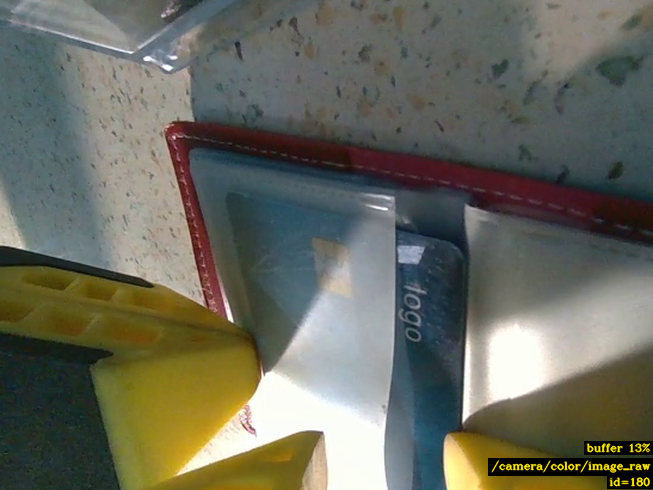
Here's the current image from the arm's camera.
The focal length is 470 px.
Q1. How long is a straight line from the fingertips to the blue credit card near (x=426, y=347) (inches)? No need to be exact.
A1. That's about 1 inch.

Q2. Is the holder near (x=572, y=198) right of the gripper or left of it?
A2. Right, judging by the image.

